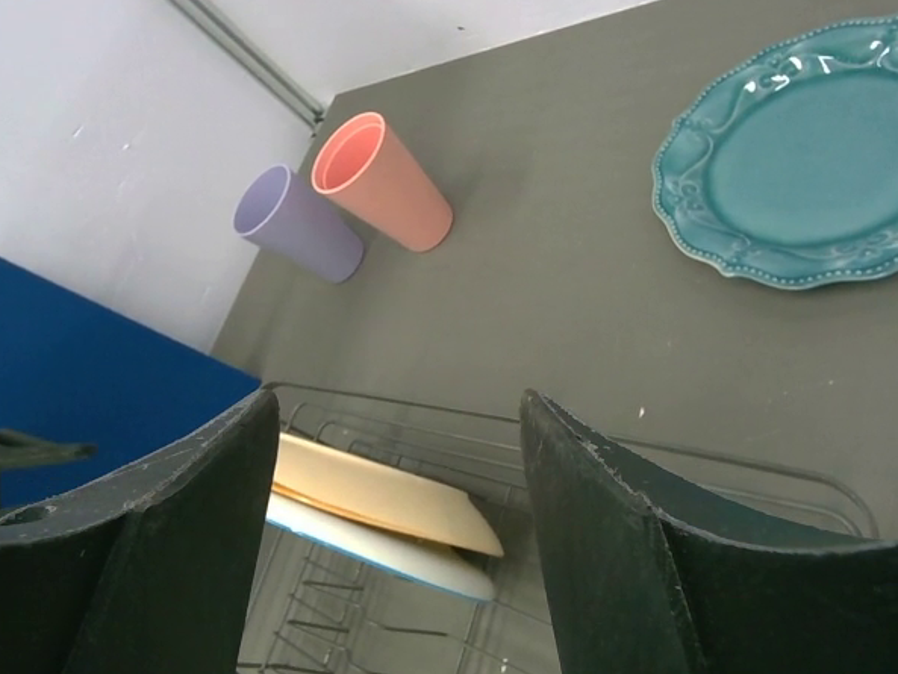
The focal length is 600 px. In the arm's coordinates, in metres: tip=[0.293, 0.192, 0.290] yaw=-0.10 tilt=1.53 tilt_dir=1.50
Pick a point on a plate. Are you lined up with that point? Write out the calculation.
Plate: pixel (774, 174)
Where the gripper would land if it went straight down: (702, 599)
Offset right in the image ≈ 0.125 m
Offset up in the image ≈ 0.248 m
Image right, in the arm's axes = (cos(yaw), sin(yaw)) = (cos(-0.10), sin(-0.10)) = (0.995, -0.100)
Image up, in the arm's axes = (-sin(yaw), cos(yaw)) = (0.100, 0.995)
Move = offset right × image right + offset up × image up = 0.125 × (0.995, -0.100) + 0.248 × (0.100, 0.995) = (0.149, 0.234) m
New position = tip + move = (0.293, 0.192) + (0.149, 0.234) = (0.442, 0.426) m
Length of the move = √(0.149² + 0.234²) = 0.277 m
Lined up (within 0.02 m)? 0.277 ≥ 0.02, so no
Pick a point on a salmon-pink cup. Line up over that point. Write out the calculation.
Salmon-pink cup: pixel (394, 194)
Where the gripper would land if it went straight down: (702, 599)
Offset right in the image ≈ -0.144 m
Offset up in the image ≈ 0.340 m
Image right, in the arm's axes = (cos(yaw), sin(yaw)) = (cos(-0.10), sin(-0.10)) = (0.995, -0.100)
Image up, in the arm's axes = (-sin(yaw), cos(yaw)) = (0.100, 0.995)
Move = offset right × image right + offset up × image up = -0.144 × (0.995, -0.100) + 0.340 × (0.100, 0.995) = (-0.109, 0.353) m
New position = tip + move = (0.293, 0.192) + (-0.109, 0.353) = (0.184, 0.545) m
Length of the move = √((-0.109)² + 0.353²) = 0.369 m
Lined up before the move (within 0.02 m)? 0.369 ≥ 0.02, so no
